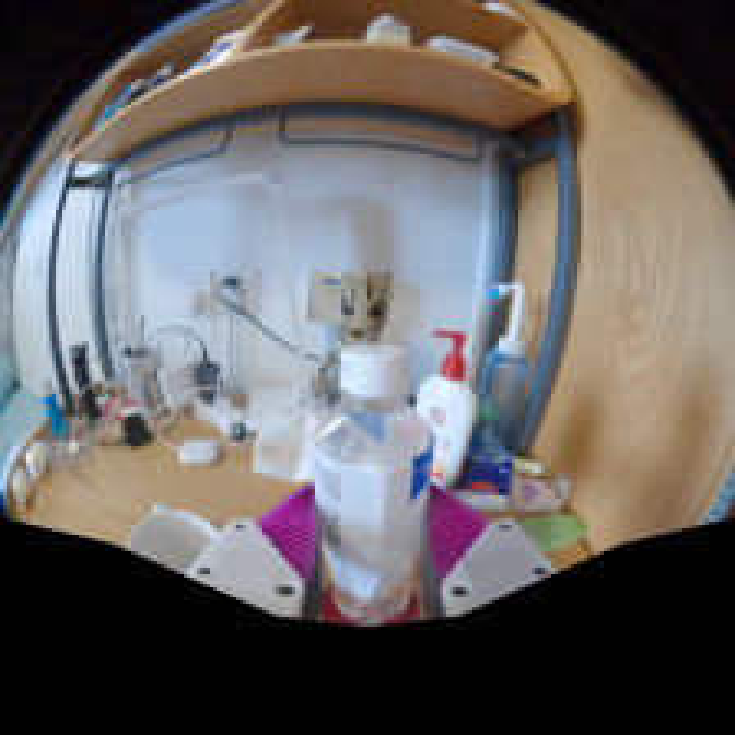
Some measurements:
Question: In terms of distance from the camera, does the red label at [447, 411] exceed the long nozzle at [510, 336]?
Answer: No

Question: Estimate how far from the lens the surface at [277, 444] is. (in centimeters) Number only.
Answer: 35.5

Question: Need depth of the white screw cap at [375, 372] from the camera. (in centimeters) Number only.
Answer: 9.5

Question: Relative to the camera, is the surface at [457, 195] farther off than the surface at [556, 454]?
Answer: Yes

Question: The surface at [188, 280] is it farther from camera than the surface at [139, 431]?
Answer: Yes

